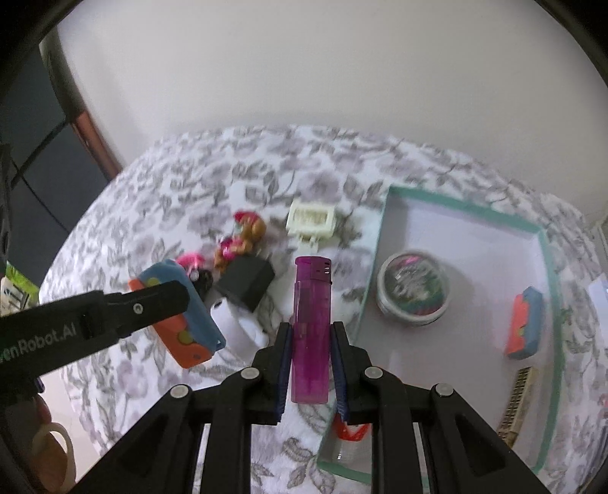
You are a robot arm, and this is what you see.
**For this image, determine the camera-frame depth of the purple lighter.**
12.6 cm.

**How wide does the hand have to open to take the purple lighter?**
1.8 cm.

